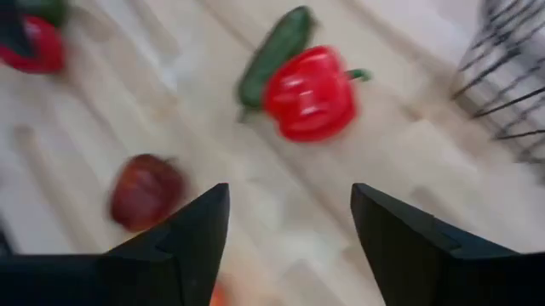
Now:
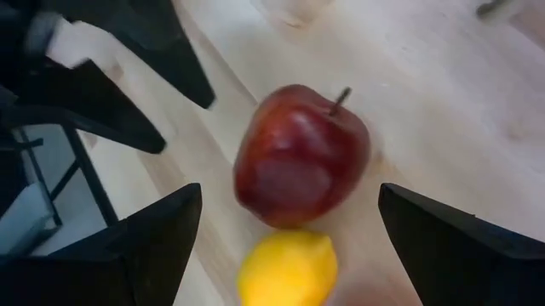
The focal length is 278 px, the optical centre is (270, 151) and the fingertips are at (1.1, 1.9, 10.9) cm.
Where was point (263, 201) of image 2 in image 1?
[126, 219]
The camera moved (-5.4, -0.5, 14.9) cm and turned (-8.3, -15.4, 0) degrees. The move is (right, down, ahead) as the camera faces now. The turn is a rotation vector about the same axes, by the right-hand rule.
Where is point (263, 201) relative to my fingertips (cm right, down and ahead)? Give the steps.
Same point in image 1: (126, 219)
Lens distortion: small
With the camera's turn undone = (126, 219) rotated by (8.3, 15.4, 0) degrees = (213, 173)
Disparity in x = 213 − 263 = -50 px
Pixels from centre = 213 − 270 = -57 px
Depth = (focal length × move right − pixels from centre × move ahead) ÷ disparity = (278 × (-5.4) − (-57) × 14.9) ÷ (-50) = (-1501.2 − (-849.3)) ÷ (-50) = -651.9 ÷ (-50) = 13.0 cm
Right of the camera = (x − centre x) × depth ÷ focal length = (263 − 270) × 13.0 ÷ 278 = -0.3 cm
Down from the camera = (y − centre y) × depth ÷ focal length = (201 − 151) × 13.0 ÷ 278 = 2.3 cm
From the fingertips = (right, down, depth) − fingertips = (-0.3, 2.3, 13.0) − (1.1, 1.9, 10.9) = (-1.4, 0.4, 2.1) cm
Between the fingers? no
